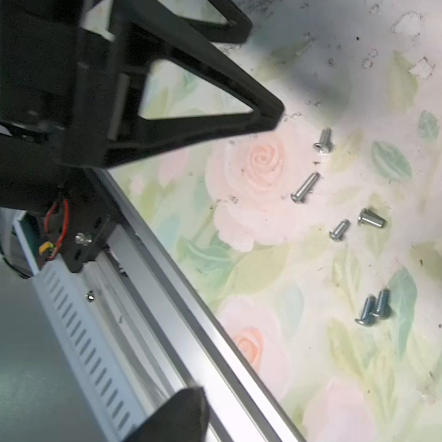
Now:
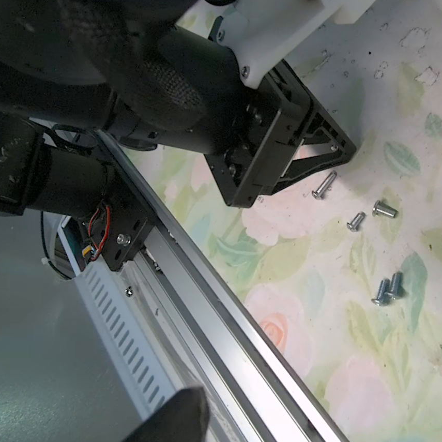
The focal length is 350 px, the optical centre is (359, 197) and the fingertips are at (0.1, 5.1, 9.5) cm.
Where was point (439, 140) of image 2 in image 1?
[433, 142]
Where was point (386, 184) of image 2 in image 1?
[374, 190]
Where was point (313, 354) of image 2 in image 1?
[291, 375]
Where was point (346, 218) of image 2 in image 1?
[328, 226]
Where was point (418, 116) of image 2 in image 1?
[410, 113]
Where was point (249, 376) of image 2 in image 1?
[220, 394]
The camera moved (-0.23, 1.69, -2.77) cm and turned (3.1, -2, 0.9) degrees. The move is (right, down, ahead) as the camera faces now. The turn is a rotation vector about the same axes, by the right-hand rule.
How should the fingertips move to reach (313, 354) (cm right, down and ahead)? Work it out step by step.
Match in image 1: (291, 375)
Lens distortion: small
Without the rotation = (291, 375) rotated by (-3.1, 2, -0.9) degrees = (305, 399)
Disparity in y = 399 - 354 = 45 px
Pixels from centre = 399 - 197 = 202 px
Depth = (focal length × move down - pixels from centre × move ahead) / disparity = (350 × 1.69 - 202 × (-2.77)) / 45 = (591.5 - (-559.54)) / 45 = 1151.04 / 45 = 25.6 cm
Right of the camera ≈ -3.4 cm
Down from the camera ≈ 10.7 cm
Offset = (right, down, depth) - fingertips = (-3.4, 10.7, 25.6) - (0.1, 5.1, 9.5) = (-3.5, 5.6, 16.1) cm
Would closing now pinch that exact spot? no
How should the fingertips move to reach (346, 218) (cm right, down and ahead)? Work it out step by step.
Match in image 1: (328, 226)
Lens distortion: small
Without the rotation = (328, 226) rotated by (-3.1, 2, -0.9) degrees = (341, 245)
Disparity in y = 245 - 218 = 27 px
Pixels from centre = 245 - 197 = 48 px
Depth = (focal length × move down - pixels from centre × move ahead) / disparity = (350 × 1.69 - 48 × (-2.77)) / 27 = (591.5 - (-132.96)) / 27 = 724.46 / 27 = 26.8 cm
Right of the camera = (x - centre x) × depth / focal length = (346 - 359) × 26.8 / 350 = -1.0 cm
Down from the camera = (y - centre y) × depth / focal length = (218 - 197) × 26.8 / 350 = 1.6 cm
Offset = (right, down, depth) - fingertips = (-1.0, 1.6, 26.8) - (0.1, 5.1, 9.5) = (-1.1, -3.5, 17.3) cm
Would closing now pinch that exact spot? no
